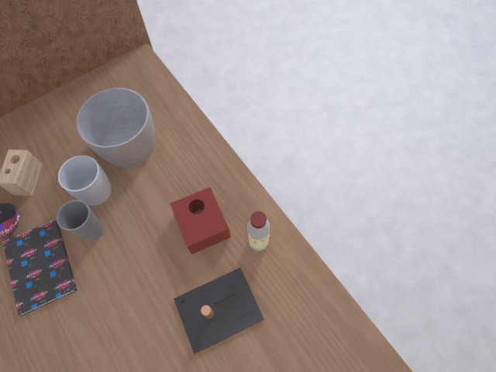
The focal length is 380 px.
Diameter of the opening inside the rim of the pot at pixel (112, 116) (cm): 15.2
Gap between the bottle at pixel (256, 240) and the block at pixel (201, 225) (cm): 3.9
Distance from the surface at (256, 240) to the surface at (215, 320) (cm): 17.8
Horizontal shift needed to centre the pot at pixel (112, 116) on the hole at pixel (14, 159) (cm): 24.2
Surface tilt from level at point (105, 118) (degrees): 80
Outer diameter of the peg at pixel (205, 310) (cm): 1.8
